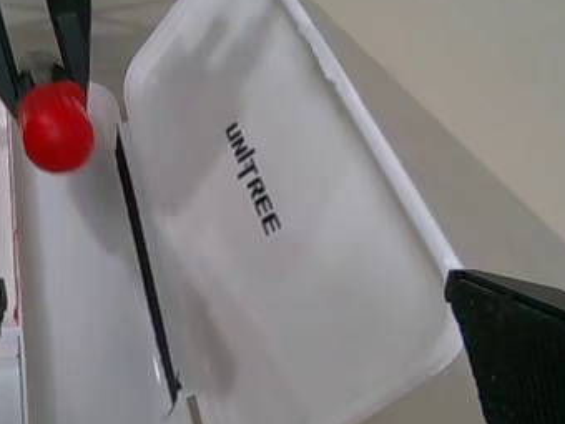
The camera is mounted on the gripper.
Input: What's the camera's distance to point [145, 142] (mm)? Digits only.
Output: 266
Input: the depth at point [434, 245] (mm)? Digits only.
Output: 154
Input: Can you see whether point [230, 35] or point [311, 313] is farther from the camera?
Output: point [230, 35]
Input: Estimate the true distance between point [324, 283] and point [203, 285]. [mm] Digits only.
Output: 55
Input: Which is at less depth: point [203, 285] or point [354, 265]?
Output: point [354, 265]
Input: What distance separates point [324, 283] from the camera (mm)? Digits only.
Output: 177
